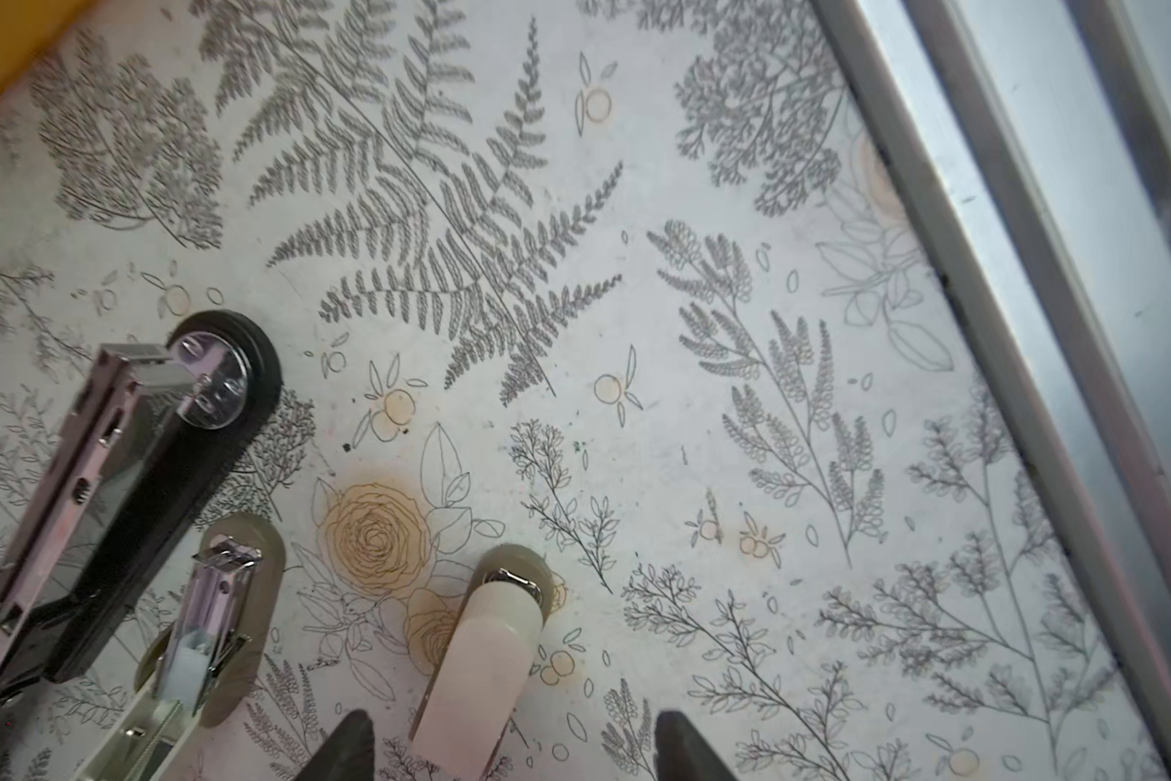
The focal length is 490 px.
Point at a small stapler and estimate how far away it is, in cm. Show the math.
Pixel: (475, 664)
Edges: (447, 645), (528, 678)
Size in the image = sqrt((528 - 447)^2 + (678 - 645)^2) = 87 px
Real size ≈ 2.2 cm
Depth = focal length * real size / size in the image = 490 * 2.2 / 87 = 12.4 cm
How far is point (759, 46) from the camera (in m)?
0.130
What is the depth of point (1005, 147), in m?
0.127
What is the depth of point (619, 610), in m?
0.161
